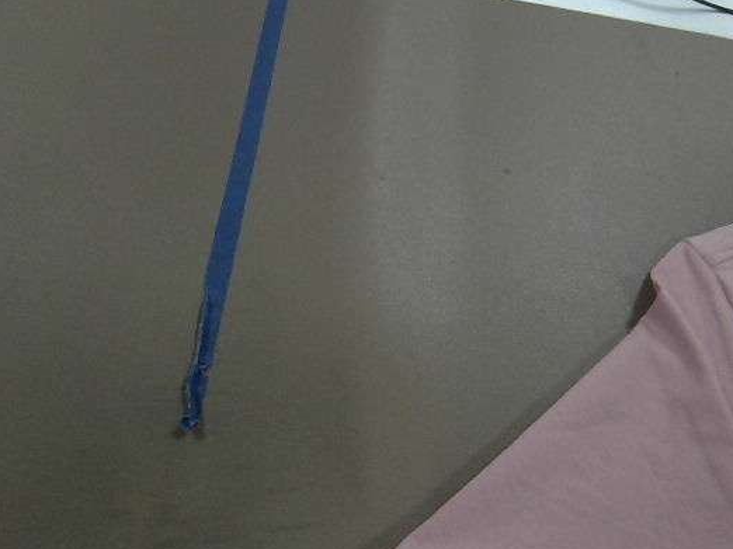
- What depth does the camera see the point at column 160, row 534 at (cm)? A rough figure will do.
- 22 centimeters.
- Distance from camera to the point at column 6, row 289: does it exceed 10 centimeters?
- Yes.
- Give me the depth of the point at column 87, row 7. [cm] A rough figure will do.
- 32 centimeters.
- Measured from the camera, is the point at column 405, row 329 farther than the point at column 48, row 504?
- Yes.
- How far is the point at column 562, row 150 from me, looking through this camera (cm)? A rough figure will do.
- 32 centimeters.
- Estimate how far the point at column 587, row 49 lies from the point at column 87, row 7 in the physical scene. [cm] A rough figure will do.
- 26 centimeters.
- How far does the camera sit from the point at column 587, row 49 (cm)? A rough figure will do.
- 35 centimeters.
- Report the point-to-point distance between the point at column 48, row 504 and the point at column 160, row 534. [cm] A rough figure will do.
- 4 centimeters.
